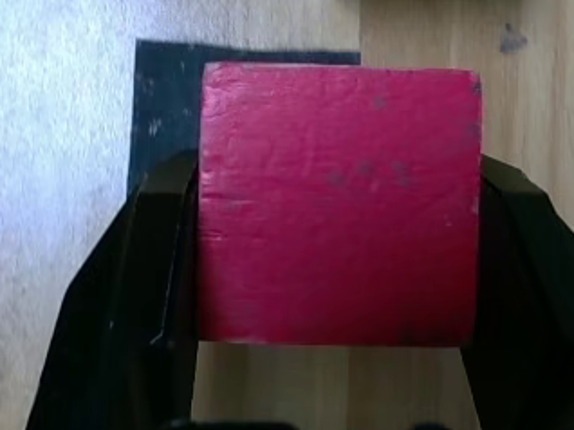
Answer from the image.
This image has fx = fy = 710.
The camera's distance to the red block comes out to 4 inches.
